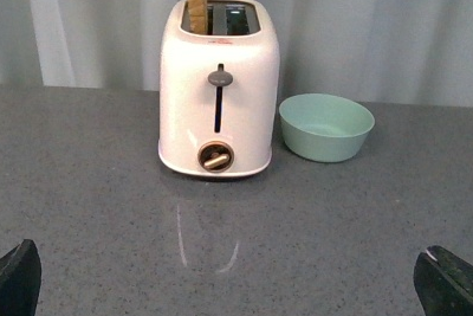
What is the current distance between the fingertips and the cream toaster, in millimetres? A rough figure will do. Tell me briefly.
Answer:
366 mm, roughly.
